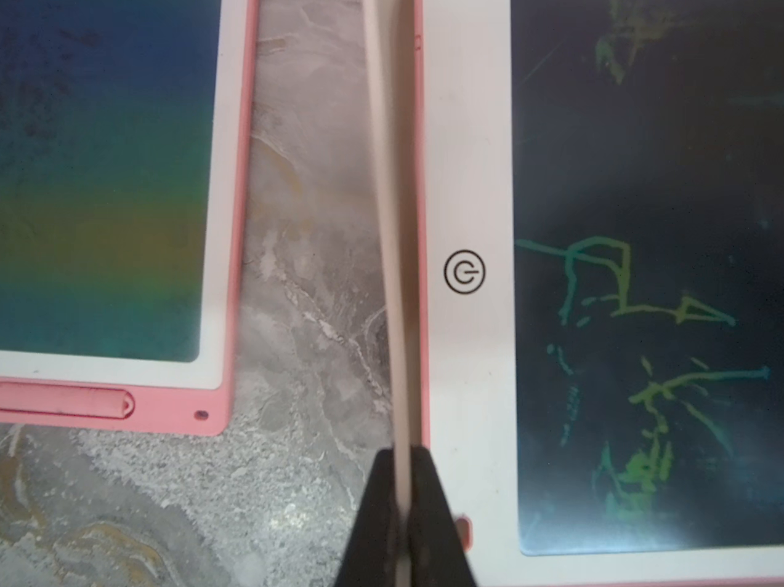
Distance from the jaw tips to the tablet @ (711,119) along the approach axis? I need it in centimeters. 6.8 centimeters
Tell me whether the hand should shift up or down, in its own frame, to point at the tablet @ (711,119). up
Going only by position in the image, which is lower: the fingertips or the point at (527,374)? the fingertips
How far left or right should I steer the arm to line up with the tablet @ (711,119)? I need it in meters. 0.096 meters right
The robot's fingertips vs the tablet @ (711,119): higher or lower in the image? lower
